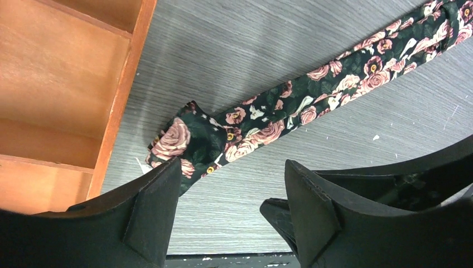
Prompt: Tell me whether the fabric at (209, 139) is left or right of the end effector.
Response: left

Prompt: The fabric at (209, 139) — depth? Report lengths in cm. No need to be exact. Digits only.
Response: 15

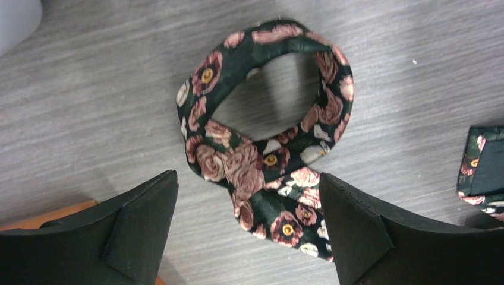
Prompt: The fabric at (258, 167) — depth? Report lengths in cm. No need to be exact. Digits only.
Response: 14

